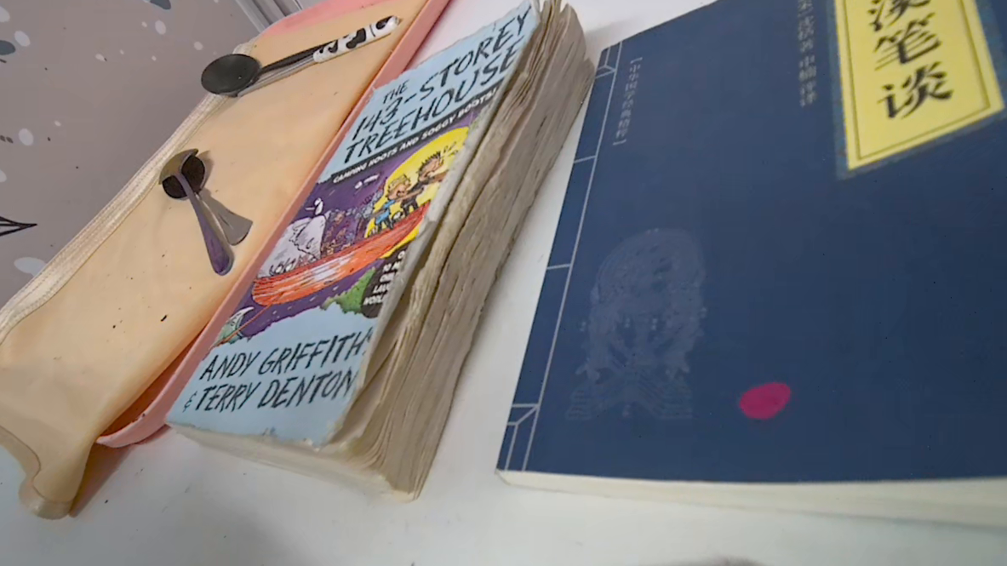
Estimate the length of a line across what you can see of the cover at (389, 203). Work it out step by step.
True span: about 16.5 cm
Edges: (244, 434), (510, 12)
Apparent span = sqrt((510 - 244)^2 + (434 - 12)^2) = 499 px
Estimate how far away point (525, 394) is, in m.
0.137
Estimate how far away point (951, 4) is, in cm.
12.6
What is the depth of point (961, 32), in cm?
12.0
